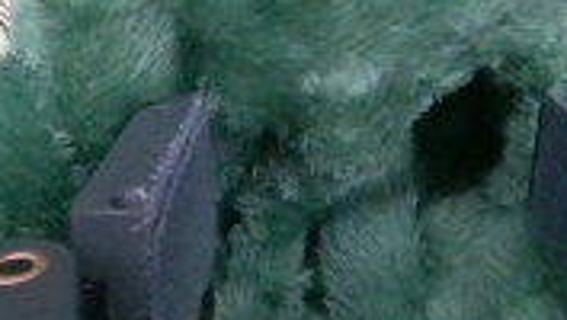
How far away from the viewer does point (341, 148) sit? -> 10.3 centimeters
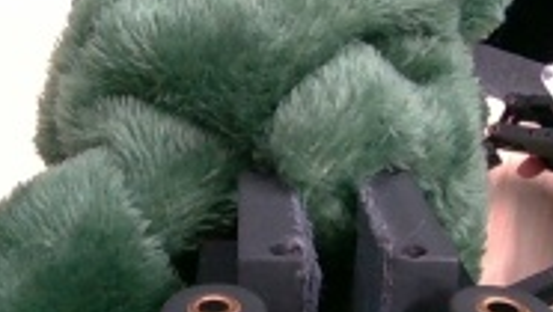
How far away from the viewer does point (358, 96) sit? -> 9.0 centimeters
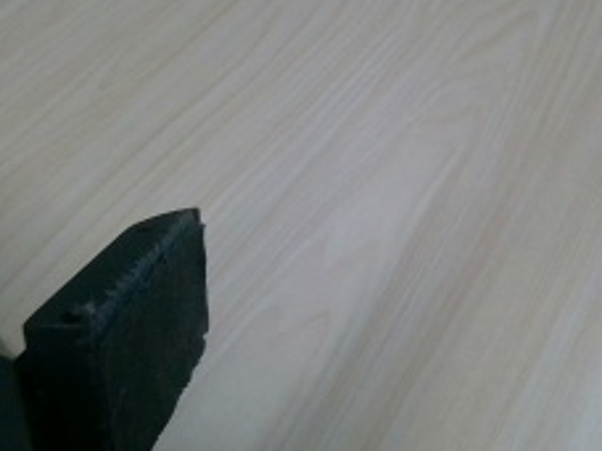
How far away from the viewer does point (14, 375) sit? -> 6.7 centimeters
